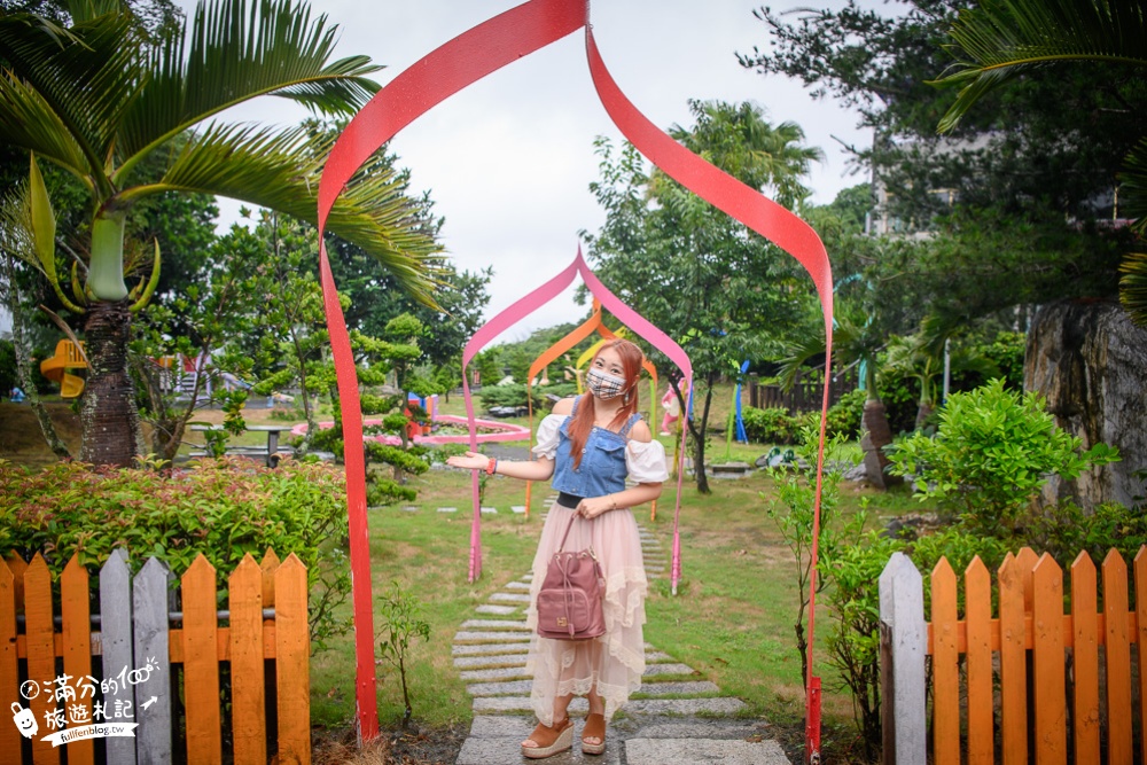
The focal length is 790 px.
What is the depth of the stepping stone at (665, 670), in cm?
427.7
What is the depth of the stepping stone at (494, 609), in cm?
548.0
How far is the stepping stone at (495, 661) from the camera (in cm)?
436.7
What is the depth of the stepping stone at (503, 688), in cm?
393.9
